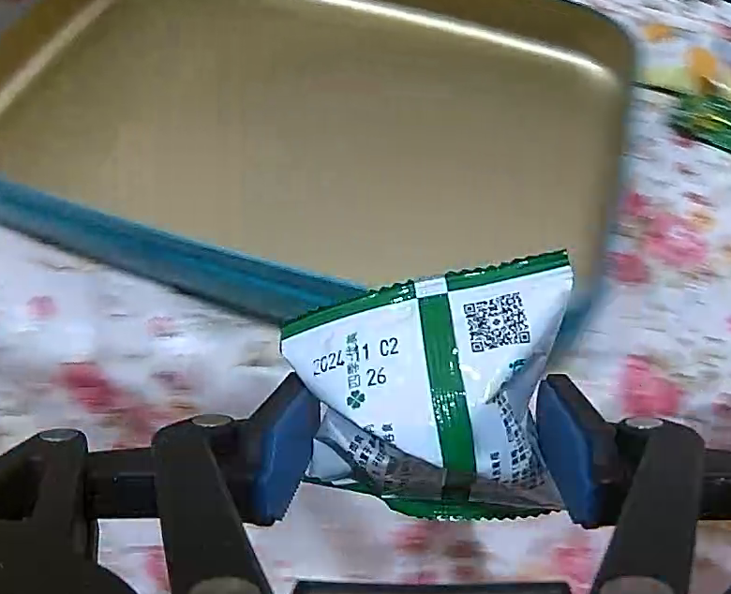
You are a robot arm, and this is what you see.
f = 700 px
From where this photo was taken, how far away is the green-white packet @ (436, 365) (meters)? 0.140 m
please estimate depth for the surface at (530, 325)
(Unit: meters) 0.141 m
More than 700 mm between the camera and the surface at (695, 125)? nope
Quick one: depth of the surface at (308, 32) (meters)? 0.353 m
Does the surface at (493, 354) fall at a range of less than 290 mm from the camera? yep
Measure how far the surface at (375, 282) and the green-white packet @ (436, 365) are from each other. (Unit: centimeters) 12.8 cm
